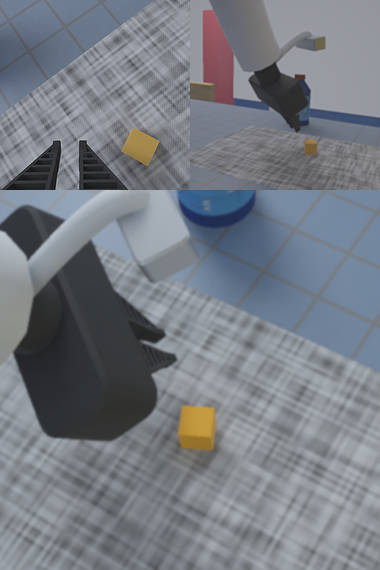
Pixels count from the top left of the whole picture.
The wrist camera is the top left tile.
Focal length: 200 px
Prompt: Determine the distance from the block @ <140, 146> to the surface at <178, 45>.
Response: 11 centimetres

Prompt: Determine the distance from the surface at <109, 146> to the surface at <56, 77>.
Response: 9 centimetres

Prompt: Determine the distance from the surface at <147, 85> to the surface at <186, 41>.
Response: 6 centimetres

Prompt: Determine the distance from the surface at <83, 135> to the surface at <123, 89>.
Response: 6 centimetres

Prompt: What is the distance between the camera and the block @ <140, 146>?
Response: It's 17 centimetres away.

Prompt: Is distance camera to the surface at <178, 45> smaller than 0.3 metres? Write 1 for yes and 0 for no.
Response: 1

